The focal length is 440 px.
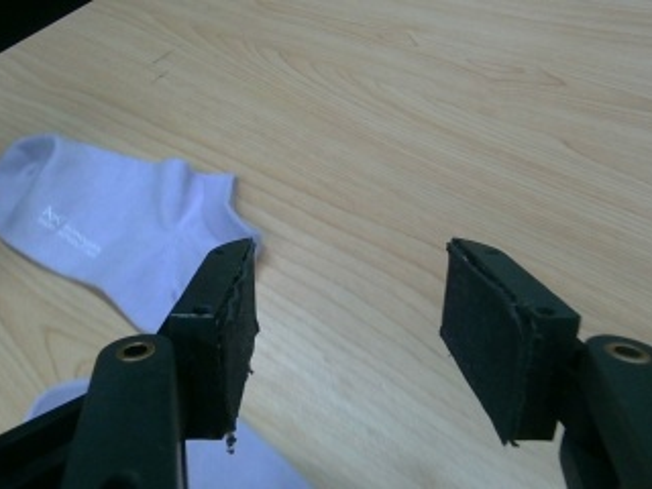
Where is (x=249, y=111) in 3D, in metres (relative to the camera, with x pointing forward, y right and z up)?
(0.282, -0.049, 0.086)

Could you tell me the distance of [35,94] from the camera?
0.325m

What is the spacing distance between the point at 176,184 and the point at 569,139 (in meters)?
0.210

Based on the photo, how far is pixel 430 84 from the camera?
28.0 cm

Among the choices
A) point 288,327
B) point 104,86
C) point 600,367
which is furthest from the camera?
point 104,86

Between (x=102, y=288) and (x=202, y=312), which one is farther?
(x=102, y=288)

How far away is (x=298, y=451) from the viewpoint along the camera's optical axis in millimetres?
159

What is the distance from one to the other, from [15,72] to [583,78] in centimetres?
41.6

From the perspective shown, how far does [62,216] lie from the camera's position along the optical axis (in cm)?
23.3

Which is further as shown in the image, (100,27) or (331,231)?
(100,27)

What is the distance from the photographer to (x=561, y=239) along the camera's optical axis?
201 mm

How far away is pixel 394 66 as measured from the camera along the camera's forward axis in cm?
29.6

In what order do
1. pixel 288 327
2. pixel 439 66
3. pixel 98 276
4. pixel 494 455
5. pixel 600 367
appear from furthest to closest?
pixel 439 66, pixel 98 276, pixel 288 327, pixel 494 455, pixel 600 367

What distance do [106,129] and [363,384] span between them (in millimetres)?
237

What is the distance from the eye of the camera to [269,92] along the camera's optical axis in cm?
29.2

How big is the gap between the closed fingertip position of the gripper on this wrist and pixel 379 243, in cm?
10.0

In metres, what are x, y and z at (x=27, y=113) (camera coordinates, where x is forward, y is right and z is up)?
(0.311, -0.216, 0.095)

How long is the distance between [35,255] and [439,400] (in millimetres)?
207

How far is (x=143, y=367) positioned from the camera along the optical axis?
0.207ft

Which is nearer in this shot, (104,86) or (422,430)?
(422,430)

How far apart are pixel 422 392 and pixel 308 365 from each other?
0.148 feet

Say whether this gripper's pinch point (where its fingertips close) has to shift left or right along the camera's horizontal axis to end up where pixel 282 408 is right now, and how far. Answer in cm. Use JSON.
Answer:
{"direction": "left", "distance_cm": 2.2}

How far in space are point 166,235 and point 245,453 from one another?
0.368ft

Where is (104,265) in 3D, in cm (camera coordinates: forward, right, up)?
(21.3, -10.8, -1.0)

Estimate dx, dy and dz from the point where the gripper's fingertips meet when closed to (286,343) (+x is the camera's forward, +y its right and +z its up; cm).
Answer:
(7.2, -2.2, -3.5)

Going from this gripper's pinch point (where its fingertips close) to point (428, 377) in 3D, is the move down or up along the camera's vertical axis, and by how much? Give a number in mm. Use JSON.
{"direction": "down", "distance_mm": 45}

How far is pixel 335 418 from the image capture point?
0.541 ft
